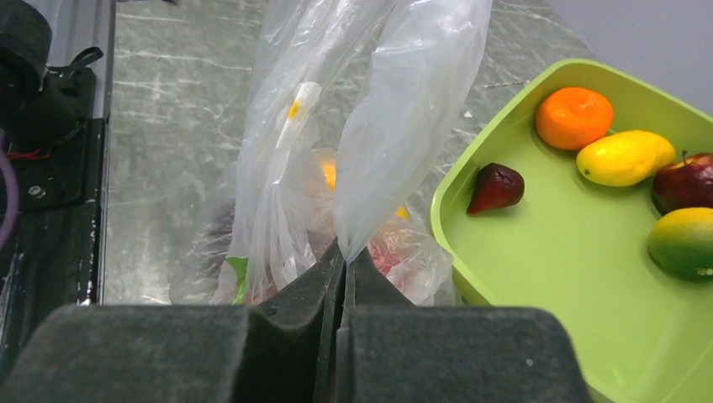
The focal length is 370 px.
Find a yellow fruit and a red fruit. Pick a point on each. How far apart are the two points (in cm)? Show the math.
Yellow fruit: at (625, 157), depth ≈ 40.3 cm
Red fruit: at (499, 192), depth ≈ 37.6 cm
Offset across the image ≈ 15.7 cm
Depth offset = 40.3 − 37.6 = 2.7 cm
Distance = √(offset across the image² + depth offset²) = √(15.7² + 2.7²) = 15.9 cm
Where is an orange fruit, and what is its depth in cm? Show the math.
Location: (575, 112)
Edges: (574, 87), (574, 149)
Span in the image = 149 − 87 = 62 px
Real span ≈ 7.6 cm
Distance from the camera = focal length × real span ÷ span in the image = 370 × 7.6 ÷ 62 = 45.4 cm
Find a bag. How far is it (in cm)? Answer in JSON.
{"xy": [399, 121], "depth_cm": 9.6}
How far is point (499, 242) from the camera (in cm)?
38.8
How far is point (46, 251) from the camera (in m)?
0.336
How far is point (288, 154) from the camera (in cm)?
20.0
